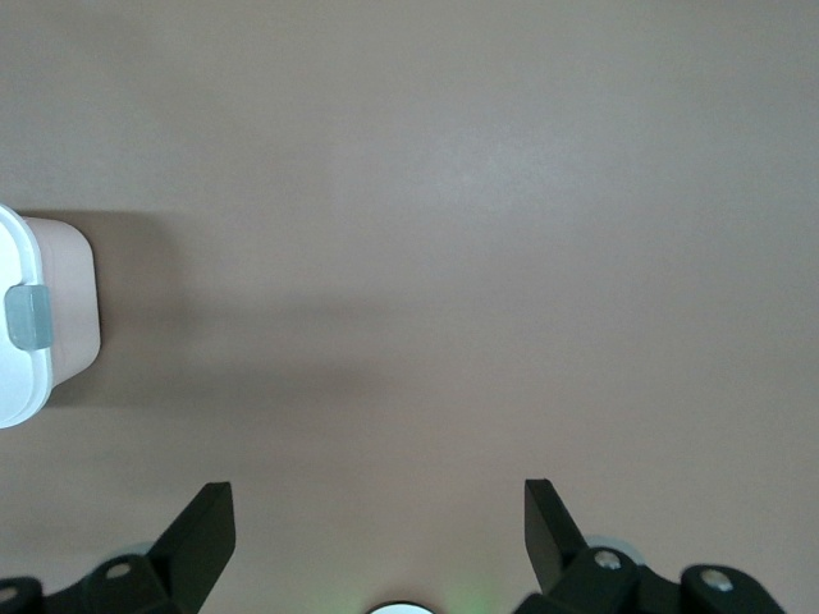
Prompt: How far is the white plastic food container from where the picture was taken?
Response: 49.9 cm.

